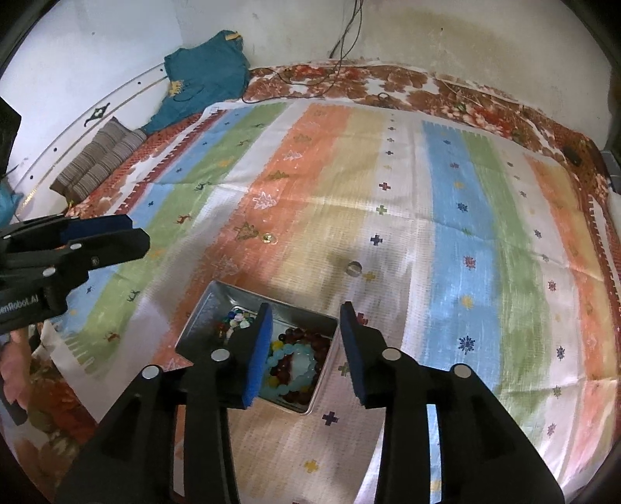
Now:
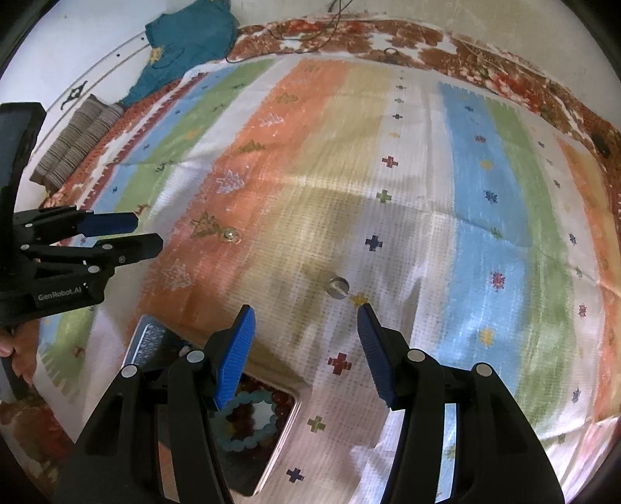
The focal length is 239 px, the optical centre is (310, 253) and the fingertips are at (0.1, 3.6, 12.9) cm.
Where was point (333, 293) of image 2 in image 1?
[350, 273]
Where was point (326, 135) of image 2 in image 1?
[336, 168]
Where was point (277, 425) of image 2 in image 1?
[316, 369]
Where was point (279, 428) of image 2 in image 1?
[318, 371]
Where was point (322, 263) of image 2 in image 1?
[341, 254]
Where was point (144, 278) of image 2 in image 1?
[193, 269]
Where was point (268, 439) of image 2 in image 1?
[307, 384]
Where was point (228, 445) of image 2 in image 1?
[274, 391]
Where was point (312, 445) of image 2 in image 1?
[343, 387]
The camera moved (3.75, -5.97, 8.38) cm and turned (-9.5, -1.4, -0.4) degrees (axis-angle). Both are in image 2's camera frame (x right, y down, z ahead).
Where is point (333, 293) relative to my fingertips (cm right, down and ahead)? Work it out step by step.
Match in image 1: (350, 273)
Lens distortion: small
Corrected for the turn = (350, 273) rotated by (9.5, 1.4, 0.4) degrees = (356, 234)
Disparity in y = 234 - 293 = -59 px
Pixels from centre = 234 - 253 = -19 px
Depth = (focal length · move down - pixels from centre · move ahead) / disparity = (239 · (-5.97) - (-19) · 8.38) / (-59) = (-1426.83 - (-159.22)) / (-59) = -1267.61 / (-59) = 21.5 cm
Right of the camera = (x - centre x) · depth / focal length = (333 - 310) · 21.5 / 239 = 2.1 cm
Down from the camera = (y - centre y) · depth / focal length = (293 - 253) · 21.5 / 239 = 3.6 cm
From the fingertips = (right, down, depth) - fingertips = (2.1, 3.6, 21.5) - (0.1, 3.6, 12.9) = (2.0, 0.0, 8.6) cm
Between the fingers? no
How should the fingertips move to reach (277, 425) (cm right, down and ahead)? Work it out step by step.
Match in image 1: (316, 369)
Lens distortion: too large to triangulate
Depth by eye ≈ 15.8 cm
Right of the camera ≈ -2.7 cm
Down from the camera ≈ 14.2 cm
From the fingertips = (right, down, depth) - fingertips = (-2.7, 14.2, 15.8) - (0.1, 3.6, 12.9) = (-2.8, 10.6, 2.9) cm
Between the fingers? no
